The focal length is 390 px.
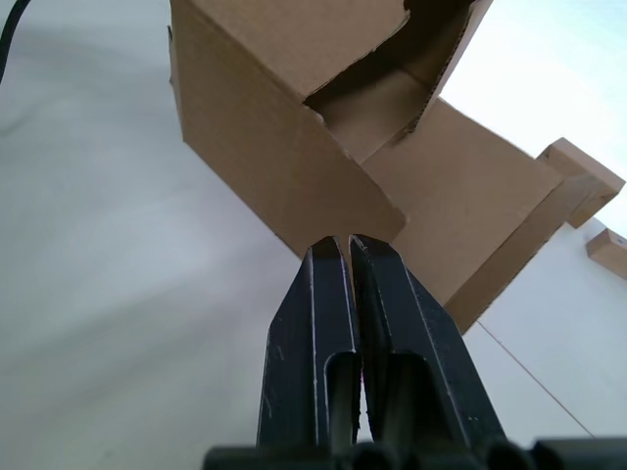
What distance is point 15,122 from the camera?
26.2cm

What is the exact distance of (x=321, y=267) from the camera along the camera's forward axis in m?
0.073

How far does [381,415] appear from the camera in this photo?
65 mm

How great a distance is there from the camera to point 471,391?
58mm

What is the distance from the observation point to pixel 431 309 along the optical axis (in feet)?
0.220

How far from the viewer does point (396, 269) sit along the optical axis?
0.243 feet

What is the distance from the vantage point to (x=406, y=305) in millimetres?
66

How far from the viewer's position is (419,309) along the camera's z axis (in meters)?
0.066
